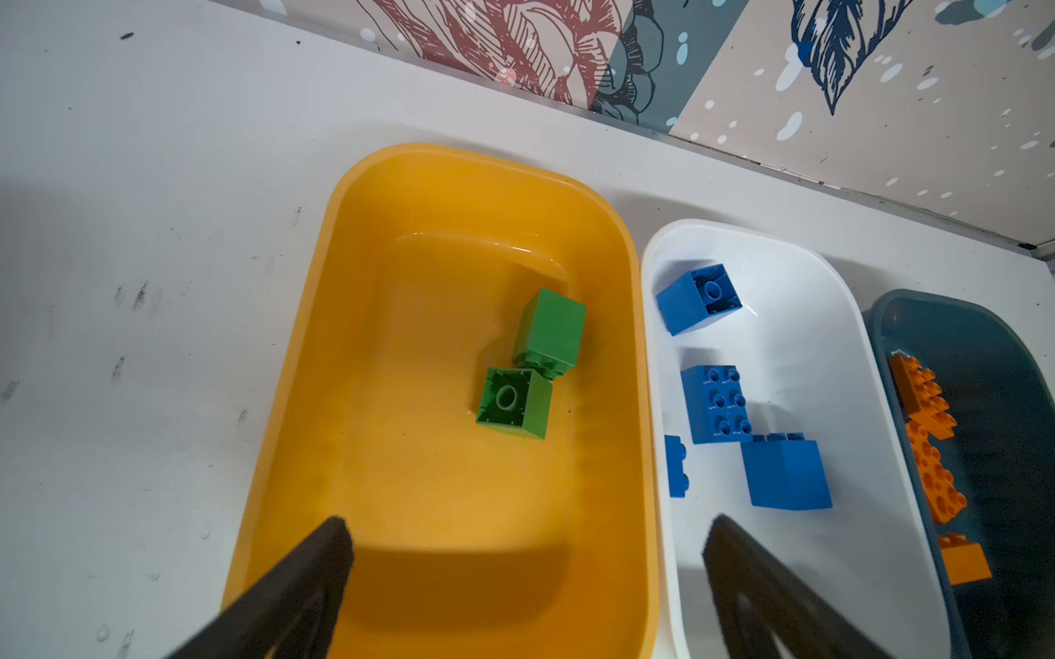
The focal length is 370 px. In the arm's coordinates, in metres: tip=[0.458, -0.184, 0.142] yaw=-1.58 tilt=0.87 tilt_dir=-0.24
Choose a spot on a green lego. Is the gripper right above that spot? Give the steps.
Green lego: pixel (554, 317)
Where the gripper would land: (462, 504)
Gap right in the image ≈ 0.045 m
Gap up in the image ≈ 0.096 m
Image right, in the arm's axes = (cos(yaw), sin(yaw)) = (cos(-1.58), sin(-1.58)) = (-0.009, -1.000)
Image up, in the arm's axes = (-sin(yaw), cos(yaw)) = (1.000, -0.009)
Move = gap right × image right + gap up × image up = 0.045 × (-0.009, -1.000) + 0.096 × (1.000, -0.009) = (0.096, -0.046) m
Goal = tip + move = (0.458, -0.184) + (0.096, -0.046) = (0.554, -0.230) m
Length of the move = √(0.096² + (-0.046)²) = 0.106 m
Lined up (within 0.02 m)? 0.106 ≥ 0.02, so no
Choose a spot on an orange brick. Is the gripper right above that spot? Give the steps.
Orange brick: pixel (947, 502)
Where the gripper would land: (462, 504)
Gap right in the image ≈ 0.344 m
Gap up in the image ≈ -0.005 m
Image right, in the arm's axes = (cos(yaw), sin(yaw)) = (cos(-1.58), sin(-1.58)) = (-0.009, -1.000)
Image up, in the arm's axes = (-sin(yaw), cos(yaw)) = (1.000, -0.009)
Move = gap right × image right + gap up × image up = 0.344 × (-0.009, -1.000) + (-0.005) × (1.000, -0.009) = (-0.008, -0.344) m
Goal = tip + move = (0.458, -0.184) + (-0.008, -0.344) = (0.450, -0.528) m
Length of the move = √((-0.008)² + (-0.344)²) = 0.344 m
Lined up (within 0.02 m)? 0.344 ≥ 0.02, so no
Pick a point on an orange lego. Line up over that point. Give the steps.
Orange lego: pixel (914, 380)
Where the gripper would land: (462, 504)
Gap right in the image ≈ 0.363 m
Gap up in the image ≈ 0.080 m
Image right, in the arm's axes = (cos(yaw), sin(yaw)) = (cos(-1.58), sin(-1.58)) = (-0.009, -1.000)
Image up, in the arm's axes = (-sin(yaw), cos(yaw)) = (1.000, -0.009)
Move = gap right × image right + gap up × image up = 0.363 × (-0.009, -1.000) + 0.080 × (1.000, -0.009) = (0.077, -0.364) m
Goal = tip + move = (0.458, -0.184) + (0.077, -0.364) = (0.535, -0.548) m
Length of the move = √(0.077² + (-0.364)²) = 0.372 m
Lined up already (within 0.02 m)? 0.372 ≥ 0.02, so no
